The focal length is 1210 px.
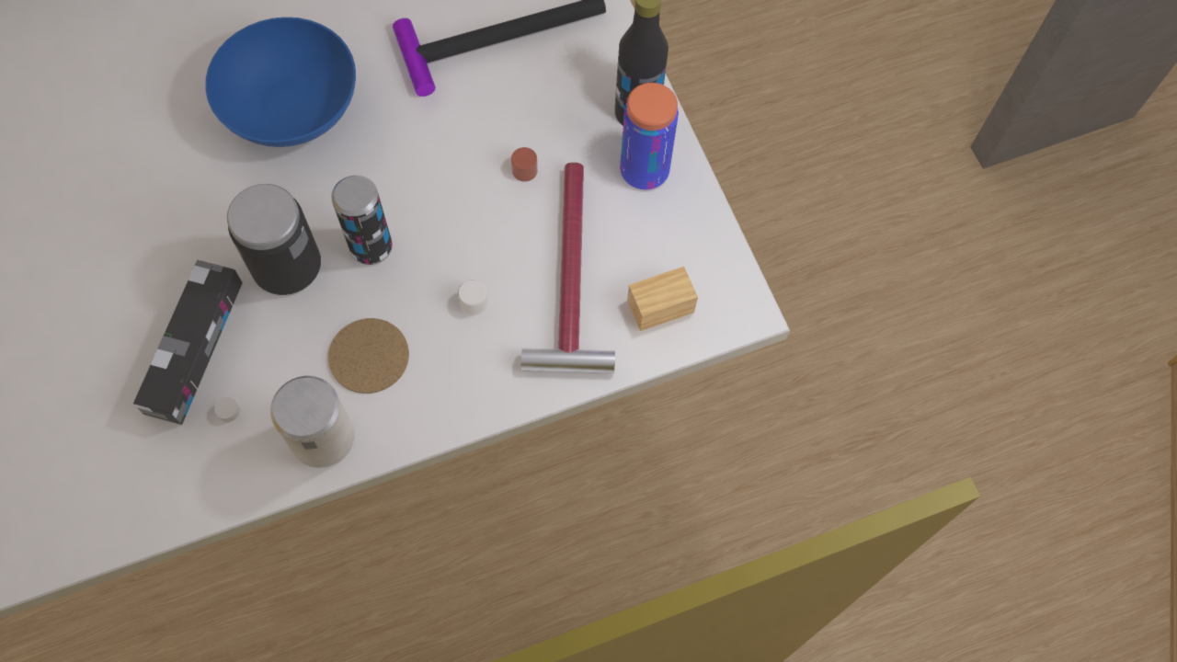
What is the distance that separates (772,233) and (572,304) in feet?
3.834

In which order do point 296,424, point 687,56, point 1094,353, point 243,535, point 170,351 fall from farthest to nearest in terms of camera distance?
1. point 687,56
2. point 1094,353
3. point 243,535
4. point 170,351
5. point 296,424

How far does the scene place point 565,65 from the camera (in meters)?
1.608

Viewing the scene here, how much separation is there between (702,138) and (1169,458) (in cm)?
113.7

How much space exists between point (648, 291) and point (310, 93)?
53.0 cm

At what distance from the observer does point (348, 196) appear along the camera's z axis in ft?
4.504

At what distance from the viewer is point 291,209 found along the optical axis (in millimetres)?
1366

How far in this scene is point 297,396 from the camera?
130.3cm

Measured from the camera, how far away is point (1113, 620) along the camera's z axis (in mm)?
2226

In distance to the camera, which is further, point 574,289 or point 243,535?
point 243,535

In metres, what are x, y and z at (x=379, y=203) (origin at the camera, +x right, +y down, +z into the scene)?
(-0.241, -0.146, 1.390)

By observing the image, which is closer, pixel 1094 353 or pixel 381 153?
pixel 381 153

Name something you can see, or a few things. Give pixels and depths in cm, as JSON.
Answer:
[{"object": "can", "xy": [362, 219], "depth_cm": 137.8}, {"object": "bottle", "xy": [640, 53], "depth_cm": 142.9}]

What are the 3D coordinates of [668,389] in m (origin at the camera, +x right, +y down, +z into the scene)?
(0.157, 0.115, 2.387)

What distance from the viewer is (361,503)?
2.287m

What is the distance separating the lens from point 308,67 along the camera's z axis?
5.212 ft

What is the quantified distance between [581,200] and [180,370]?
0.518m

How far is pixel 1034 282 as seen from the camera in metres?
2.493
